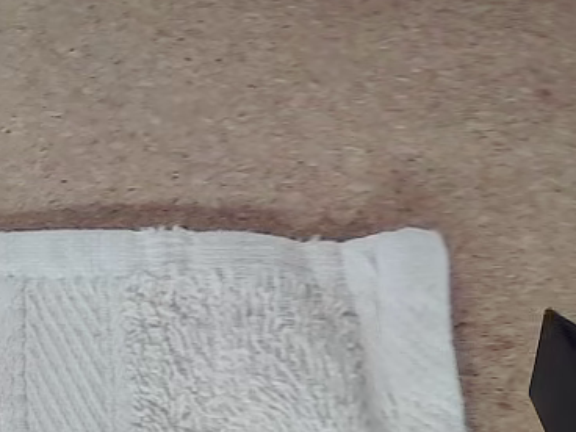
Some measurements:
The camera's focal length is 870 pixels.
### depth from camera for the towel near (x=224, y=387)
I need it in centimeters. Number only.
15.4

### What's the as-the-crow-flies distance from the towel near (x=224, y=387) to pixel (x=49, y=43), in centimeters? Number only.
7.8

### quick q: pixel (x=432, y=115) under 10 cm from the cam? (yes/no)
no

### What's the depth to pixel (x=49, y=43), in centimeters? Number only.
16.9

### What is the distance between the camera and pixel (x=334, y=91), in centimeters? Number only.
16.0

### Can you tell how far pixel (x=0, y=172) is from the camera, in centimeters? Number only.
16.6

